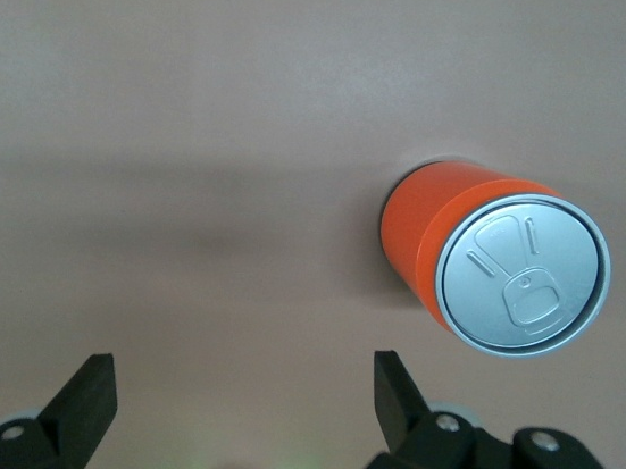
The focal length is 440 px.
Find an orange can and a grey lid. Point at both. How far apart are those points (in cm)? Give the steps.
Orange can: pixel (505, 261), depth ≈ 41.6 cm
Grey lid: pixel (523, 275), depth ≈ 41.7 cm
Gap in the image plane ≈ 2.2 cm
Depth gap = 41.7 - 41.6 = 0.1 cm
Distance = √(gap in the image plane² + depth gap²) = √(2.2² + 0.1²) = 2.2 cm
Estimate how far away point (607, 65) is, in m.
0.571
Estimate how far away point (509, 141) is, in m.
0.593
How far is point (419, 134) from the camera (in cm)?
59.3
